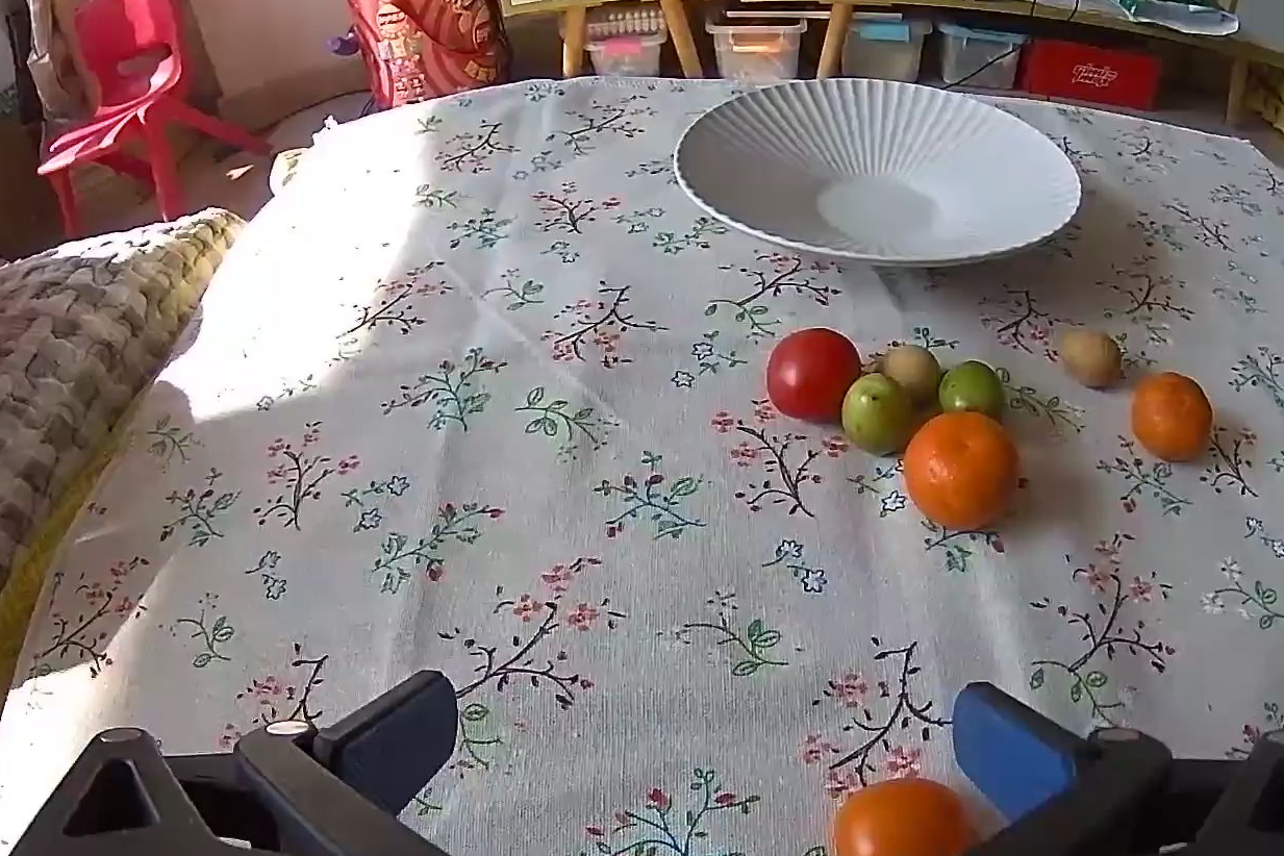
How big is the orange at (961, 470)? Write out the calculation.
Physical size: about 4.0 cm
Edge pixels: (961, 411), (961, 530)
Size in pixels = 530 - 411 = 119 px
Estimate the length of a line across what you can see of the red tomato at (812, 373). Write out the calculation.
Physical size: about 3.6 cm
Edge pixels: (801, 419), (824, 328)
Size in pixels = sqrt((824 - 801)^2 + (419 - 328)^2) = 94 px
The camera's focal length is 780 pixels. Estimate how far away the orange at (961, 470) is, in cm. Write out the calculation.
Distance from the camera = focal length * physical size / size in pixels = 780 * 4.0 / 119 = 26.2 cm
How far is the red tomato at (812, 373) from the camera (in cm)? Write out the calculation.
Distance from the camera = focal length * physical size / size in pixels = 780 * 3.6 / 94 = 29.9 cm
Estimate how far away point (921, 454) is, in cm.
25.3
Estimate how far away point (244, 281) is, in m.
0.380
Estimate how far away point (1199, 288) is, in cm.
35.7
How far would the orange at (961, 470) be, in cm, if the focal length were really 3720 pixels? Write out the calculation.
Distance from the camera = focal length * physical size / size in pixels = 3720 * 4.0 / 119 = 125.0 cm
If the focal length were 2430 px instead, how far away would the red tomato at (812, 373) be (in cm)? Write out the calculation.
Distance from the camera = focal length * physical size / size in pixels = 2430 * 3.6 / 94 = 93.1 cm
